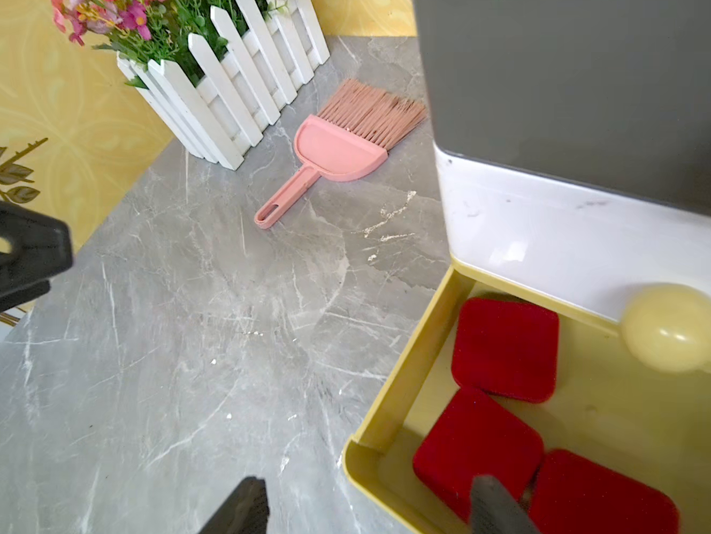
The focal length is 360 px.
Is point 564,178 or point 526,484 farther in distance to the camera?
point 526,484

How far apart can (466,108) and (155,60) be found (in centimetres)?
34.7

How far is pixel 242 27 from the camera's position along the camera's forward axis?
0.397 metres

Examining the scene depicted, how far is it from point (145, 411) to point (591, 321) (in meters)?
0.323

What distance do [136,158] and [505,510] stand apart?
0.625 meters

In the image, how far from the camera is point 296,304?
0.994ft

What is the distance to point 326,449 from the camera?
23.7 centimetres

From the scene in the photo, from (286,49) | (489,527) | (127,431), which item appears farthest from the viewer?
(286,49)

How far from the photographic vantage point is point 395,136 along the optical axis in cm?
36.6

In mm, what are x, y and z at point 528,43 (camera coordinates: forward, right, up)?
(86, 40, 48)

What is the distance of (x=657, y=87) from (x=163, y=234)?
0.429 metres

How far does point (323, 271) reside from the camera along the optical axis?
12.32 inches

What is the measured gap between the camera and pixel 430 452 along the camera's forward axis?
0.628 ft

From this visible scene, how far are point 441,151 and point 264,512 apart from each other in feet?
0.390

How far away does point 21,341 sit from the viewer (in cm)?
39.7

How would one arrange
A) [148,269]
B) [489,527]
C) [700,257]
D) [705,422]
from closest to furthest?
[489,527]
[700,257]
[705,422]
[148,269]

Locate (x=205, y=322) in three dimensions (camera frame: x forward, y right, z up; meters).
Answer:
(0.322, -0.134, -0.047)

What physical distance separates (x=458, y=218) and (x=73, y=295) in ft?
1.452

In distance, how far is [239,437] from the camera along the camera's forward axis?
10.16 inches

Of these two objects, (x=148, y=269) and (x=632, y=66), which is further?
(x=148, y=269)

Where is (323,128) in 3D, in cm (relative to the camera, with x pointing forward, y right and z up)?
(39.8, -3.3, 13.8)

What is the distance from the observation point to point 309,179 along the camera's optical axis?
1.206 ft

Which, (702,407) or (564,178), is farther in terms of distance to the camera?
(702,407)
